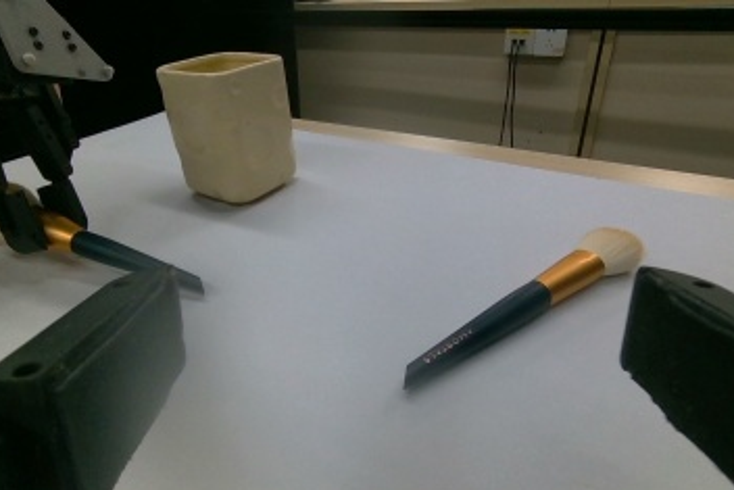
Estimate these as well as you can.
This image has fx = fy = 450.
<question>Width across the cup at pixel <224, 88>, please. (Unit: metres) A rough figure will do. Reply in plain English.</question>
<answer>A gripper closing on the cup at pixel <224, 88> needs an opening of about 0.10 m.</answer>
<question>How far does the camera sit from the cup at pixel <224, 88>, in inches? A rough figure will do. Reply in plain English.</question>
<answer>The distance from the camera to the cup at pixel <224, 88> is 13 in.</answer>
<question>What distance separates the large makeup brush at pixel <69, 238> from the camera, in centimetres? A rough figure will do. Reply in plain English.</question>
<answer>The depth of the large makeup brush at pixel <69, 238> is 30 cm.</answer>
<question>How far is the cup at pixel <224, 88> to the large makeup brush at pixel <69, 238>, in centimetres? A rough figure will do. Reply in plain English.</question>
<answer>The distance separating the cup at pixel <224, 88> and the large makeup brush at pixel <69, 238> is roughly 15 cm.</answer>
